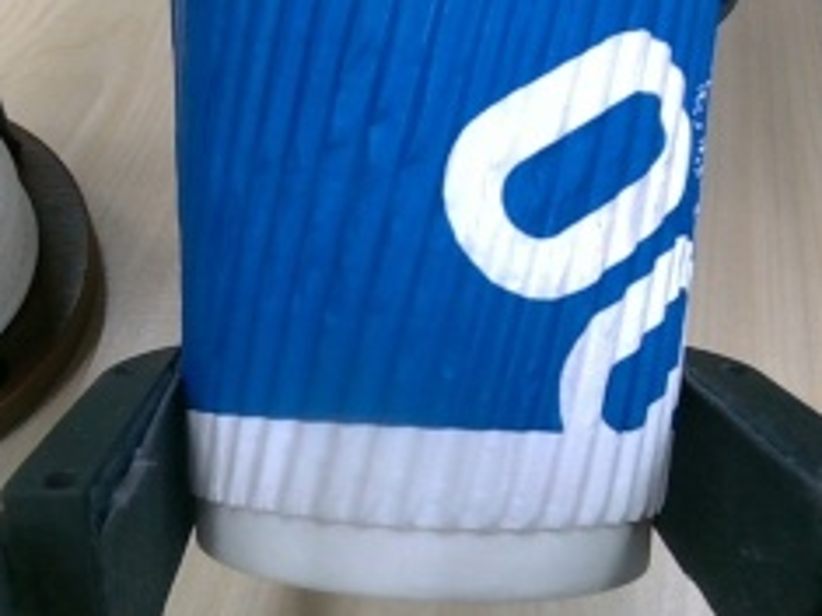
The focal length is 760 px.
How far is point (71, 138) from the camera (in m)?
0.210
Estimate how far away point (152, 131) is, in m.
0.215
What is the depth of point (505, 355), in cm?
6.6
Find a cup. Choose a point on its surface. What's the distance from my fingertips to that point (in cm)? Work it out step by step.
Where the fingertips would meet: at (419, 393), depth ≈ 11.2 cm
Cup: at (445, 82), depth ≈ 6.1 cm
Forward = object depth − fingertip depth = 6.1 − 11.2 = -5.1 cm
Right of the fingertips ≈ -0.3 cm
Down from the fingertips ≈ -2.8 cm
Distance = √(forward² + right² + down²) = √((-5.1)² + (-0.3)² + (-2.8)²) = 5.8 cm
